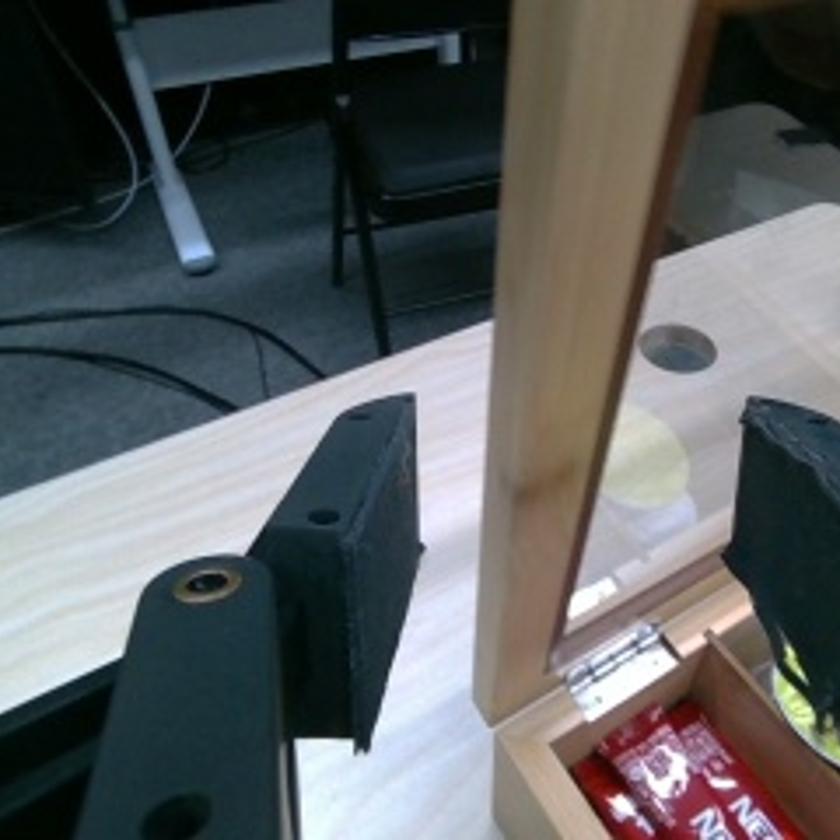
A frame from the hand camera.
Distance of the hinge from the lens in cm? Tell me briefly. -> Looking through the camera, the hinge is about 25.3 centimetres away.
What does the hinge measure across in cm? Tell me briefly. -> The hinge has a width of 1.8 centimetres.
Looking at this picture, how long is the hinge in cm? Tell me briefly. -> The maximum extent of the hinge is roughly 3.6 centimetres.
